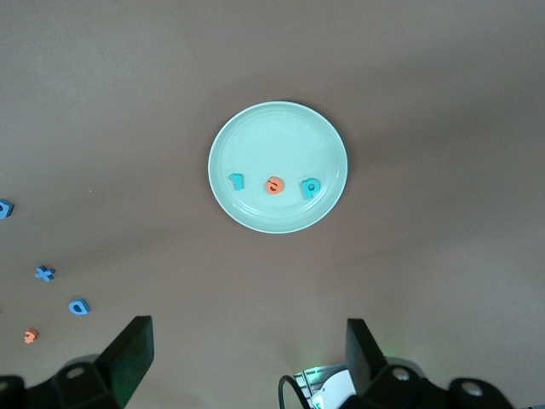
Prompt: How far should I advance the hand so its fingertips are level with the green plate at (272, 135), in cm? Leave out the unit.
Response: 32.0

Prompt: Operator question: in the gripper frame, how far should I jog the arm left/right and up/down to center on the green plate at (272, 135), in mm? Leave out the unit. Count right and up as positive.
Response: (11, 123)

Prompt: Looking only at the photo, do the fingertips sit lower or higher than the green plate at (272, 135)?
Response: lower

